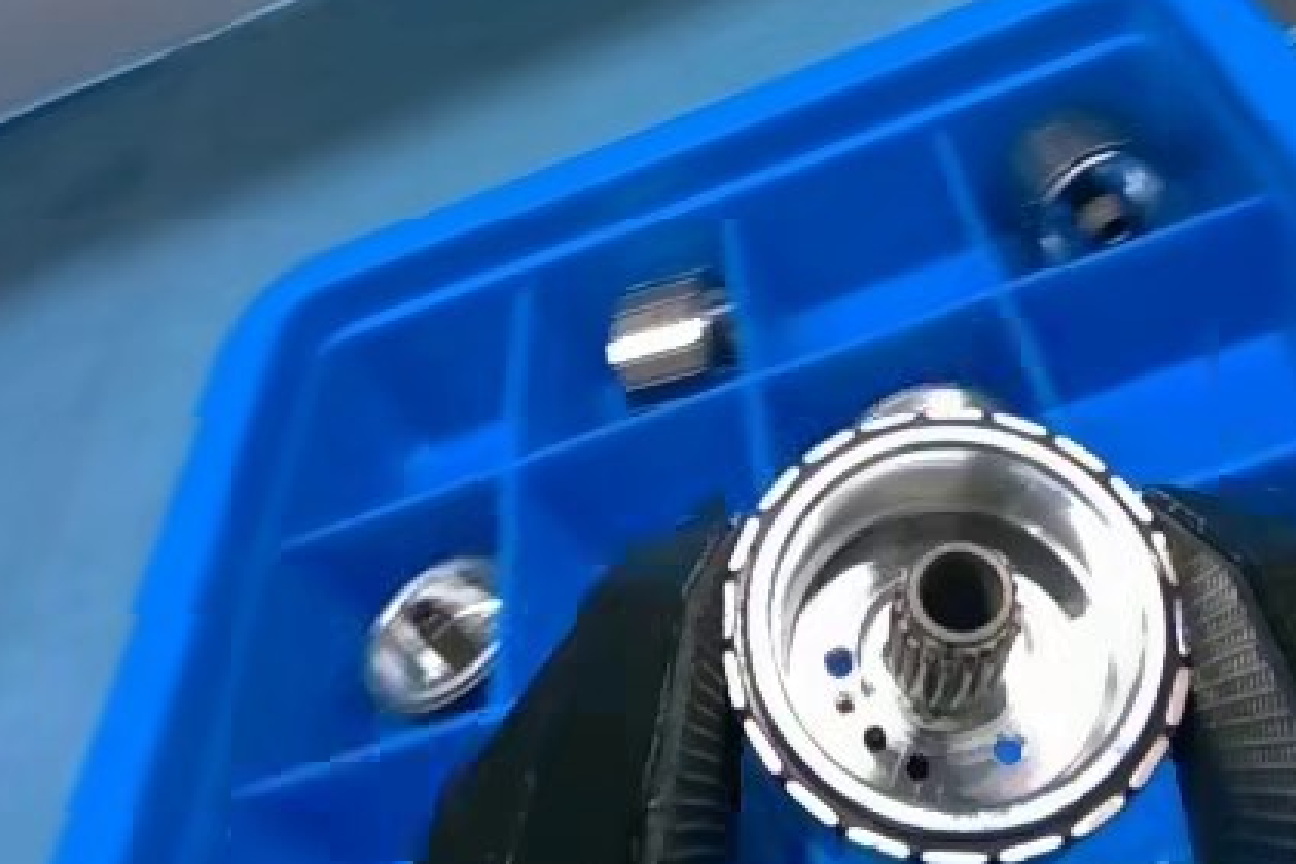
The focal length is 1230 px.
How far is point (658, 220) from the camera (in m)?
0.25
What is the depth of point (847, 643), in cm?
9.4
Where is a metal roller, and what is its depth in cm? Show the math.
Position in the image: (948, 624)
Edges: (786, 472), (1122, 808)
Size in the image = √((1122 - 786)² + (808 - 472)²) = 475 px
Actual size ≈ 3.5 cm
Distance from the camera = focal length · actual size / size in the image = 1230 · 3.5 / 475 = 9.1 cm
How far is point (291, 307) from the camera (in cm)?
24.3
